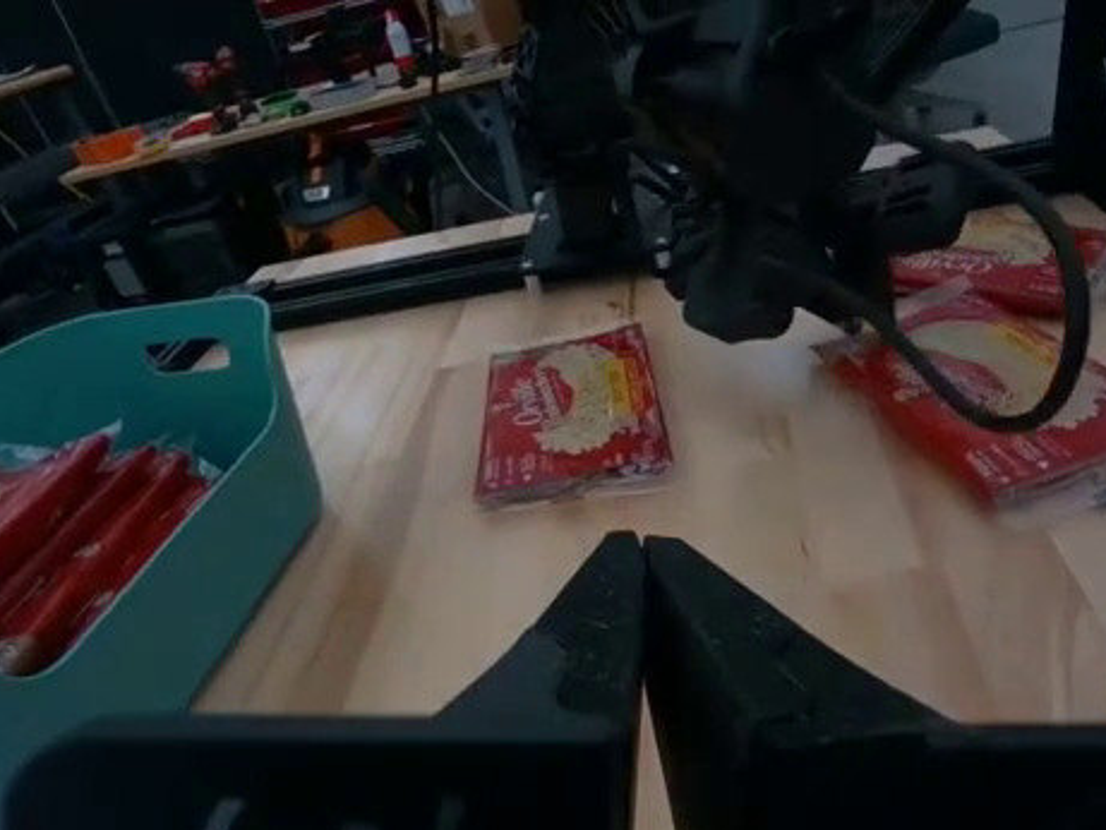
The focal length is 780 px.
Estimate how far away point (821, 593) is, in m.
0.315
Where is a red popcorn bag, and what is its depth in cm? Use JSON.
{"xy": [572, 440], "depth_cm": 42.5}
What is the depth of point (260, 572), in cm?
38.4
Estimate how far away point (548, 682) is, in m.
0.064
